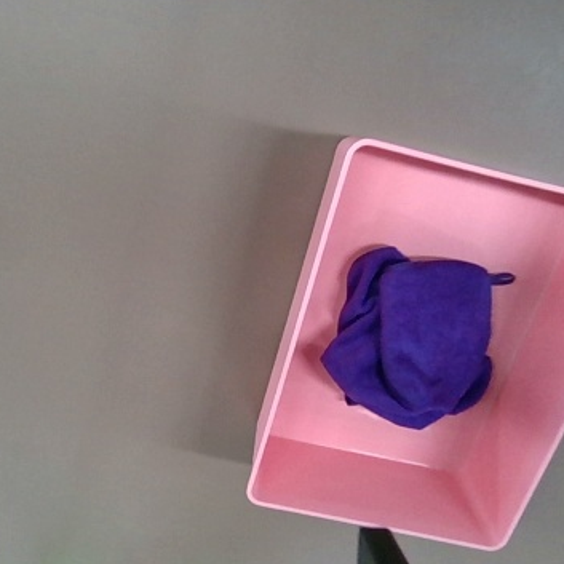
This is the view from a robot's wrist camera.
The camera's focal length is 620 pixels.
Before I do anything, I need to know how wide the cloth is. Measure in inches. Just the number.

5.6

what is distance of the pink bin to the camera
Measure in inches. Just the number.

25.0

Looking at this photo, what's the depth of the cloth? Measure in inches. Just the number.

21.6

